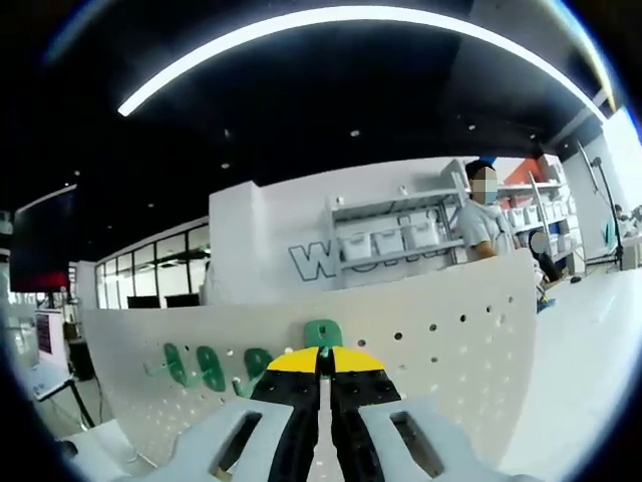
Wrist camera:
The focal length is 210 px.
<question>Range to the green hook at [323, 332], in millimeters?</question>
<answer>around 134 mm</answer>
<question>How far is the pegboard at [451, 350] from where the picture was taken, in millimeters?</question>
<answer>around 125 mm</answer>
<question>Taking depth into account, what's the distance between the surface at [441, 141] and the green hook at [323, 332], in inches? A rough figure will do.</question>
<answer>around 121 in</answer>
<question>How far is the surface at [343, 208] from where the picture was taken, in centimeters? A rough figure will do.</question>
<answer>around 212 cm</answer>
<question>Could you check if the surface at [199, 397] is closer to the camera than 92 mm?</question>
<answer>no</answer>
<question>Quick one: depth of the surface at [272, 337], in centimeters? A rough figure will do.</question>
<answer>around 14 cm</answer>
